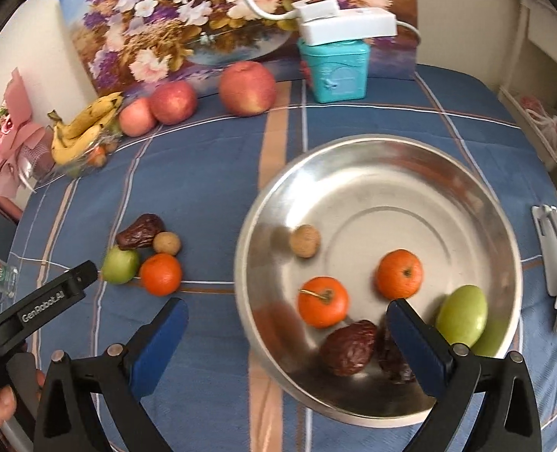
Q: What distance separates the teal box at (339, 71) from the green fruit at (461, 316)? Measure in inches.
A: Approx. 11.0 in.
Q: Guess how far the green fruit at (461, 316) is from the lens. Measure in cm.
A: Approx. 11.2 cm.
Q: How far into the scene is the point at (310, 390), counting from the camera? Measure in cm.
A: Approx. 11.8 cm.
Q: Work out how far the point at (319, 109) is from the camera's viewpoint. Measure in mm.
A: Approx. 267 mm.
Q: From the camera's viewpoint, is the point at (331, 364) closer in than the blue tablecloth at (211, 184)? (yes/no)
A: Yes.
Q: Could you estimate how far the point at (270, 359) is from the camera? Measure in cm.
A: Approx. 12.9 cm.
